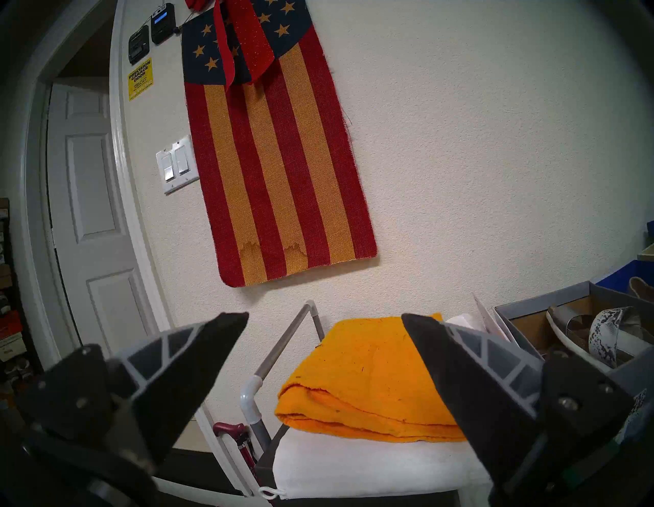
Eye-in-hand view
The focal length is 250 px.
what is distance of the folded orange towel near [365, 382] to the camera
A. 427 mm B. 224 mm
B
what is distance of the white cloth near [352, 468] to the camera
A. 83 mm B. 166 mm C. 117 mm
B
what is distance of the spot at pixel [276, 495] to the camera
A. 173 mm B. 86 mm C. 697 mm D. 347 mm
A
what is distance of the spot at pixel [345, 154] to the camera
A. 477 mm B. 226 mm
A
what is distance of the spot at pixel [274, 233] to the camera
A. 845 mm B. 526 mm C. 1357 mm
B
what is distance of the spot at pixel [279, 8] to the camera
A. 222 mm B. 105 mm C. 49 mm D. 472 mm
D
